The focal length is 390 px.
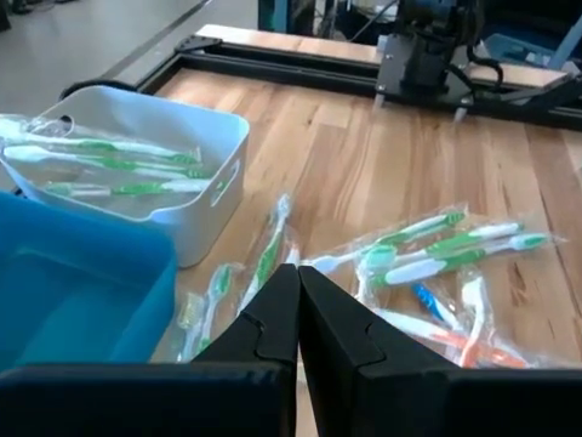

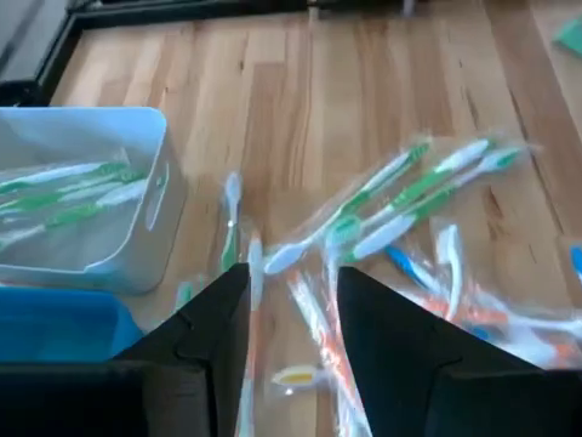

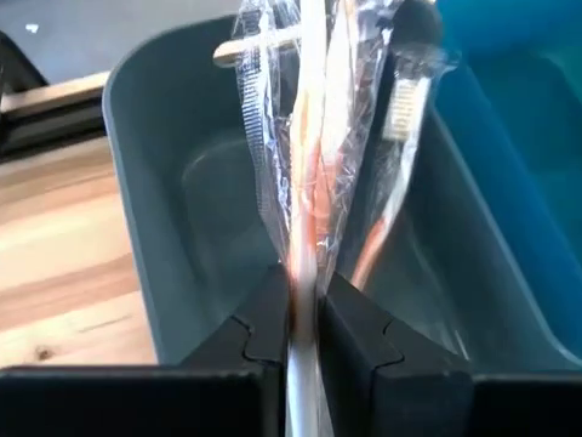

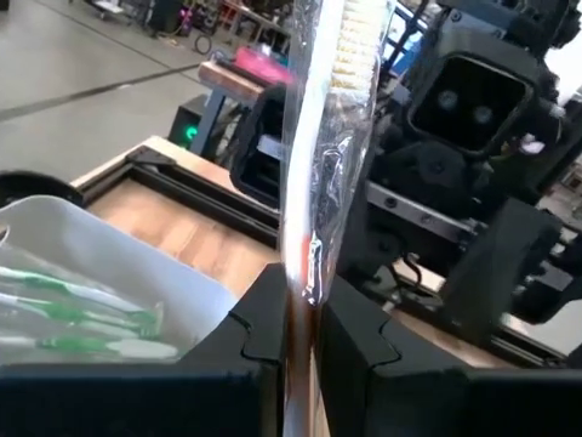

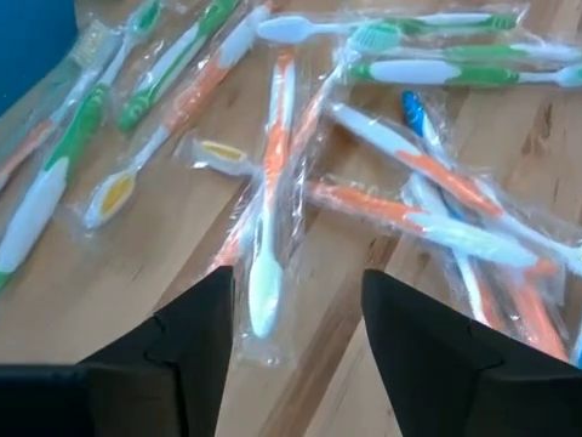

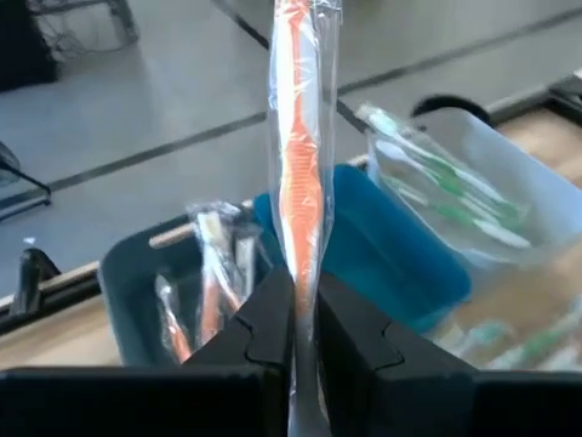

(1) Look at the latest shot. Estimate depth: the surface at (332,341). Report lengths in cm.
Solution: roughly 7.6 cm
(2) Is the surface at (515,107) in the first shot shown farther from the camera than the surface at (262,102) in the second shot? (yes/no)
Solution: yes
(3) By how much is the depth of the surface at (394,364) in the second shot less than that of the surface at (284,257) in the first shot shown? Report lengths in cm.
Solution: 27.6 cm
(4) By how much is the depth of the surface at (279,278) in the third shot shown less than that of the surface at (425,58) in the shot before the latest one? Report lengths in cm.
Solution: 14.9 cm
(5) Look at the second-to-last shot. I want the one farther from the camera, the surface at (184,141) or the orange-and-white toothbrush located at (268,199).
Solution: the surface at (184,141)
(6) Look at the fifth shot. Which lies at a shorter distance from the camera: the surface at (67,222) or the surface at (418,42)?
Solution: the surface at (67,222)
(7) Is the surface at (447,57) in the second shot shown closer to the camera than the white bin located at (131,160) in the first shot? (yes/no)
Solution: no
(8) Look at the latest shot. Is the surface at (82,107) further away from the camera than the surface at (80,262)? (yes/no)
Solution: yes
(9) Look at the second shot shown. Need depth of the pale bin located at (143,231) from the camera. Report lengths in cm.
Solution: roughly 27.5 cm
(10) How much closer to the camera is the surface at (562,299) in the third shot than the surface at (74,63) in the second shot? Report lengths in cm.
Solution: 31.8 cm
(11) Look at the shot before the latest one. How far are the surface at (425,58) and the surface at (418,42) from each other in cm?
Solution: roughly 1.6 cm
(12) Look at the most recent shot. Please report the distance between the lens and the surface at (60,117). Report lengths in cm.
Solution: roughly 205.2 cm
